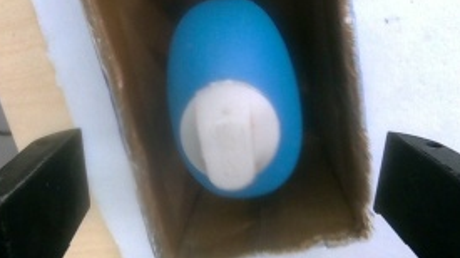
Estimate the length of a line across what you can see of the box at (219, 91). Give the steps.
Actual span ≈ 9.7 cm
Endpoints: (114, 103), (357, 77)
Span in pixels = √((357 - 114)² + (103 - 77)²) = 244 px
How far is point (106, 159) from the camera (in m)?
0.344
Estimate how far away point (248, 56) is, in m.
0.127
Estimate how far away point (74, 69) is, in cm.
33.0
